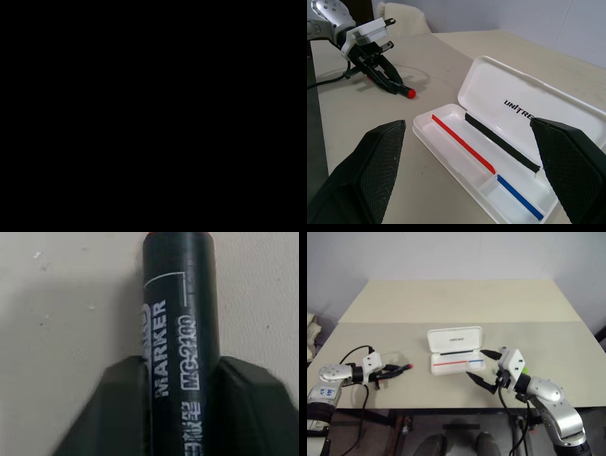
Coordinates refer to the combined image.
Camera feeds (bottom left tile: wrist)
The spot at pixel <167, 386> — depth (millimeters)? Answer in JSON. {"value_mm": 88}
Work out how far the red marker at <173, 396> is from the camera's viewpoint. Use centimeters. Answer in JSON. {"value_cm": 8.6}
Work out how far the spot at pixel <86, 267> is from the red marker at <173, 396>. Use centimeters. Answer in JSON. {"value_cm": 5.6}
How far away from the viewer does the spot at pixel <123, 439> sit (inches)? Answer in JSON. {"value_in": 2.6}
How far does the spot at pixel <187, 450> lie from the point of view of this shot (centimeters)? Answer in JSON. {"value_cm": 8.2}
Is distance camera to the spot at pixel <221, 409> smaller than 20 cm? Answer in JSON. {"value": true}
